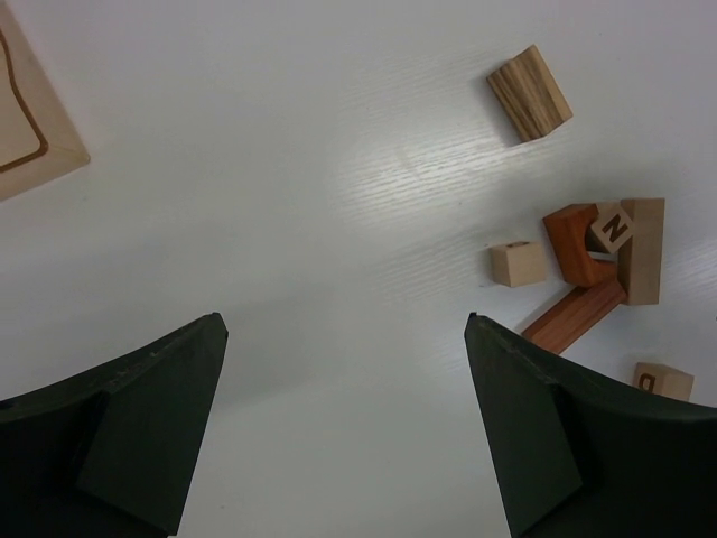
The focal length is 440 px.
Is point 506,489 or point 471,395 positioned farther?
point 471,395

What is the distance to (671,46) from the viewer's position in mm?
357

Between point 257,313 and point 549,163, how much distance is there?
0.26m

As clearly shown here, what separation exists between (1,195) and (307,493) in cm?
30.8

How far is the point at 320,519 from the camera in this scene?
0.36 metres

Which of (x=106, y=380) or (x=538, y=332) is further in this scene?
(x=538, y=332)

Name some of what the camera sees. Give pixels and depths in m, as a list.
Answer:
- flat pale wooden tray (33, 123): 0.242 m

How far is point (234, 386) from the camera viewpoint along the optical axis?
0.34 metres

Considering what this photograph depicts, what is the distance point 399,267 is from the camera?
13.60 inches

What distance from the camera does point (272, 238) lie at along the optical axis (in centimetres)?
32.9

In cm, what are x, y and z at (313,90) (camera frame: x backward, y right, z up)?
(-32.0, -3.6, 13.1)

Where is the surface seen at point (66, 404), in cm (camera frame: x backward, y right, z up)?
(-7.5, -5.1, -2.3)

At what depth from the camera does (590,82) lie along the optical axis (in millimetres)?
351

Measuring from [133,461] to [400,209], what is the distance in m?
0.27

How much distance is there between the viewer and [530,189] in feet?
1.16

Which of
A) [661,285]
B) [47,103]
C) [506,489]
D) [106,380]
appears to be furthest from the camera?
[661,285]

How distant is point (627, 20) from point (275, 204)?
0.32 m

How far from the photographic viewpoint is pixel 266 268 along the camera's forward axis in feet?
1.08
